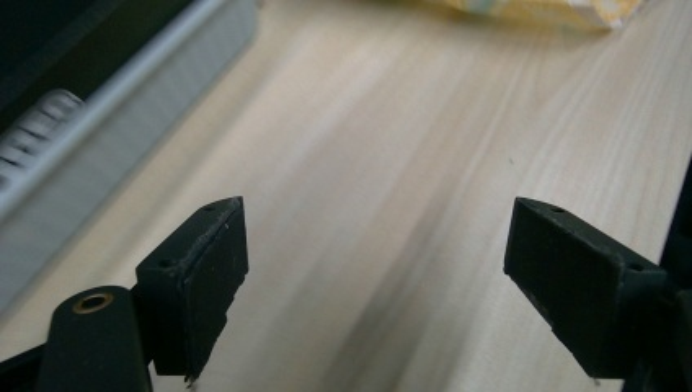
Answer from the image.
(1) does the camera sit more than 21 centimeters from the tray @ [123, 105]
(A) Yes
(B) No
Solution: B
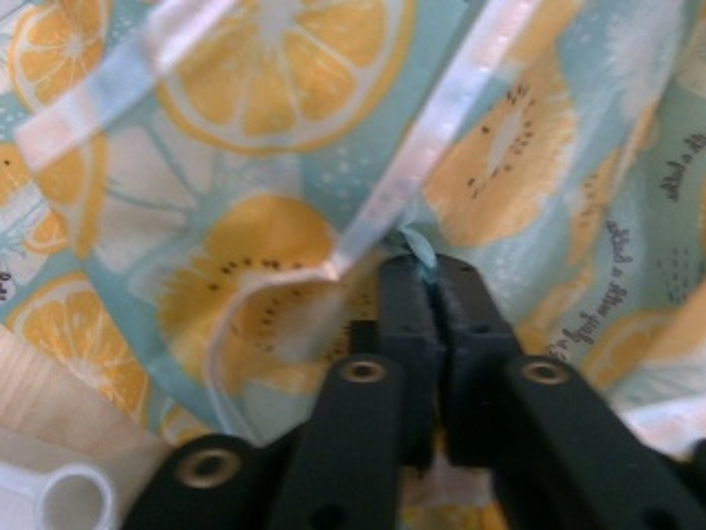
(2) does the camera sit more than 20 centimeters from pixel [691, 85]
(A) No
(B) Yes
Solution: A
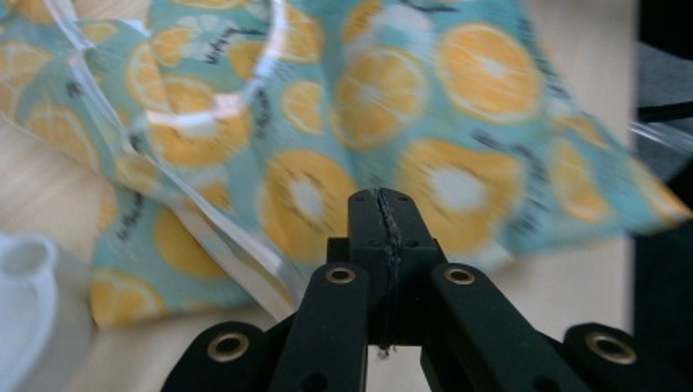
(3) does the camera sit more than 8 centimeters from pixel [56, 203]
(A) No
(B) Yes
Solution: B
